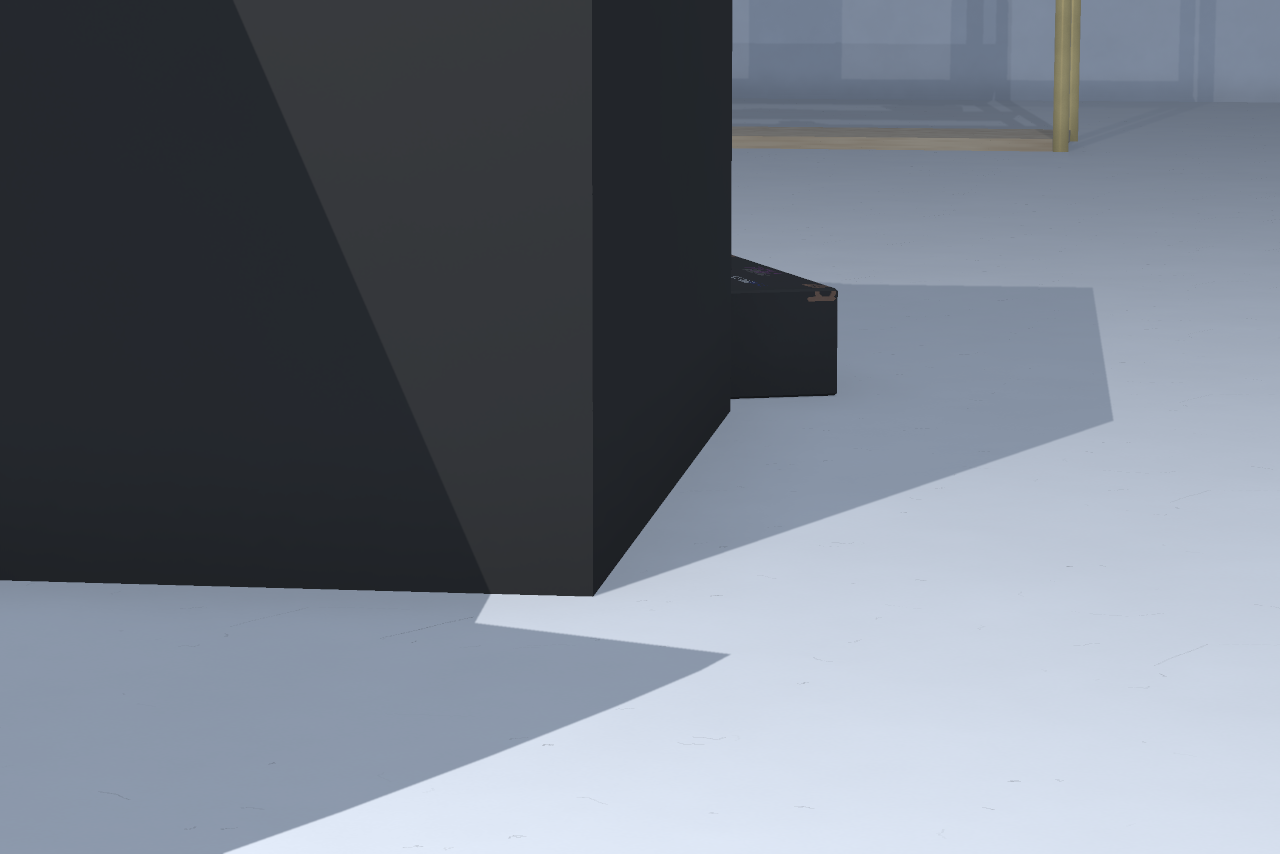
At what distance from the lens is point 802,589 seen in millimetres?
682

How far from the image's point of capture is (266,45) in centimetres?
66.5

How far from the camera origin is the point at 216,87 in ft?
2.192

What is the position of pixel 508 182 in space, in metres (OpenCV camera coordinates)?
(-0.029, -0.054, 0.662)

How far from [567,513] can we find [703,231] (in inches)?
8.85

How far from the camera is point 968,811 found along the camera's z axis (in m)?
0.498

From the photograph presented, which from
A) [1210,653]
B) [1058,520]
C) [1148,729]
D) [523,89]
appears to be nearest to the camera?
[1148,729]

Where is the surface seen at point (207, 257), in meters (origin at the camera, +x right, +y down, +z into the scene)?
(-0.098, -0.038, 0.674)

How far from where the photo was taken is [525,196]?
0.662 metres

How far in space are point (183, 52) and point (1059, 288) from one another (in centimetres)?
75.1

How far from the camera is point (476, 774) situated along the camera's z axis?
522mm

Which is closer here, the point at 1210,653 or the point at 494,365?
the point at 1210,653

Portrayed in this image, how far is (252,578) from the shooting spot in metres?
0.684

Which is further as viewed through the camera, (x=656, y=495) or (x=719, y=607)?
(x=656, y=495)

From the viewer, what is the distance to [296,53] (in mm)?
664

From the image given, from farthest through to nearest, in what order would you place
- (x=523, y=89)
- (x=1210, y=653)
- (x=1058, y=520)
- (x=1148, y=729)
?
1. (x=1058, y=520)
2. (x=523, y=89)
3. (x=1210, y=653)
4. (x=1148, y=729)

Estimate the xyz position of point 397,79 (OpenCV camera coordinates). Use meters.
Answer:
(-0.054, -0.077, 0.662)

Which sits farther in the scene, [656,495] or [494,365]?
[656,495]

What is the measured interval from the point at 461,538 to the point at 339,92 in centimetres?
10.4

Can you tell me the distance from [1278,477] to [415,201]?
0.964 ft

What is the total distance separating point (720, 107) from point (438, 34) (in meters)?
0.269

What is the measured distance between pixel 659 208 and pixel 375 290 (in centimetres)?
12.8

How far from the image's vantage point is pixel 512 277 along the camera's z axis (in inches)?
26.19
